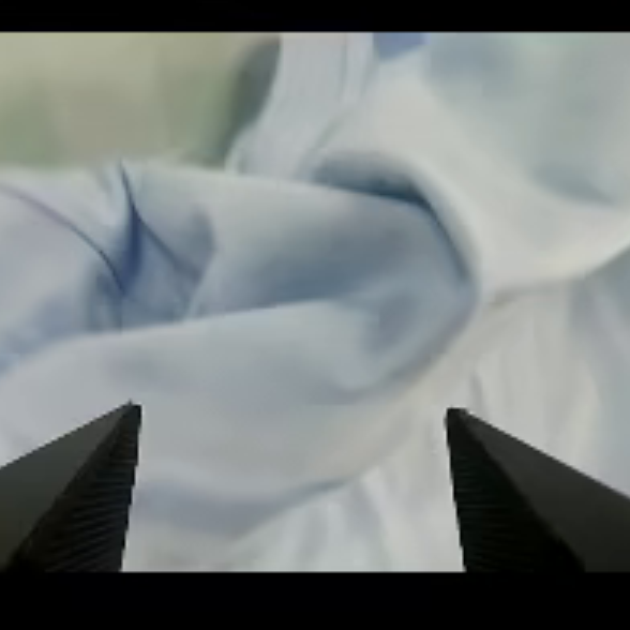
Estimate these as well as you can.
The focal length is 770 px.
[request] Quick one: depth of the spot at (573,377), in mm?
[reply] about 407 mm
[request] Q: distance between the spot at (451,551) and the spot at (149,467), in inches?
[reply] about 6.4 in
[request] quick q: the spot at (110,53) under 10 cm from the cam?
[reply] no
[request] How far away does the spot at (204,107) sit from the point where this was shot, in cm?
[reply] about 27.1 cm
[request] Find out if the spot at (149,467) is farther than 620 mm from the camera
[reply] no
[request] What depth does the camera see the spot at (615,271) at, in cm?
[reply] about 41.0 cm
